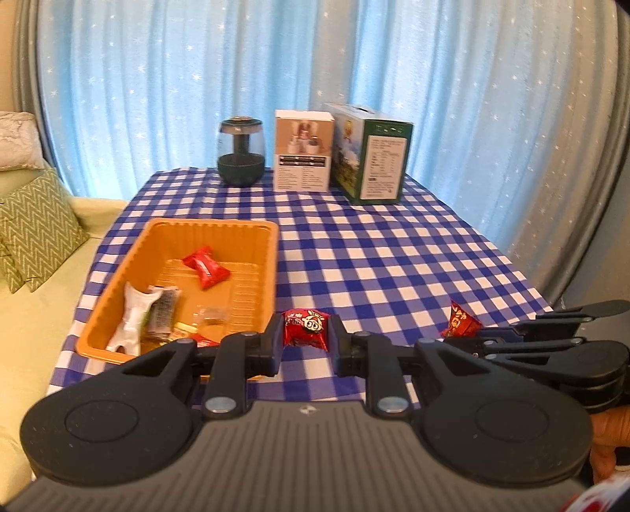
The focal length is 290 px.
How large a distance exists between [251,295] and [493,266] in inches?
18.40

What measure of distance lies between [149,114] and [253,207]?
0.664 metres

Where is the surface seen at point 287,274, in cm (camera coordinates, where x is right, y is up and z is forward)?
(-3.1, -3.9, 45.6)

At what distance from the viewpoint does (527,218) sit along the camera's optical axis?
103.3 cm

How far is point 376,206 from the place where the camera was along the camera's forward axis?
2.183ft

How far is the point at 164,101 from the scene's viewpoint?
0.861 m

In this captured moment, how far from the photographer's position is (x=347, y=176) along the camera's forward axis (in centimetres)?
67.3

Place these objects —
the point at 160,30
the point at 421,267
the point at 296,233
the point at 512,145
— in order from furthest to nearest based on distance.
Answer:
the point at 512,145 → the point at 160,30 → the point at 296,233 → the point at 421,267

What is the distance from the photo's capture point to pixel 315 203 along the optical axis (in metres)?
0.651

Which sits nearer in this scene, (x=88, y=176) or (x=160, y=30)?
(x=160, y=30)

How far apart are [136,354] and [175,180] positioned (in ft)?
1.899

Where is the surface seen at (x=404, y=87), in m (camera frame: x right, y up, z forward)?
(0.296, 0.494, 0.764)

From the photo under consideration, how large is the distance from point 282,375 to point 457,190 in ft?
3.129

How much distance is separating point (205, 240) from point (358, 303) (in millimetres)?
253

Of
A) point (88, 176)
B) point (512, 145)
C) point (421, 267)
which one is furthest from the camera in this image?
point (88, 176)

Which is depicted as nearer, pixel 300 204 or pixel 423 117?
pixel 300 204

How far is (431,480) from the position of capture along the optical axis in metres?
0.036

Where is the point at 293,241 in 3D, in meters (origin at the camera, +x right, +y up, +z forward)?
(-0.024, 0.014, 0.525)

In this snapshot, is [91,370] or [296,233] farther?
[296,233]

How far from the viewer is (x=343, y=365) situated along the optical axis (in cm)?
9.4

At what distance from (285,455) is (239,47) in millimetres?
988

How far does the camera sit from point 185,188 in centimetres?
68.5

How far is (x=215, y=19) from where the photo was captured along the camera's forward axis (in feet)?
2.252
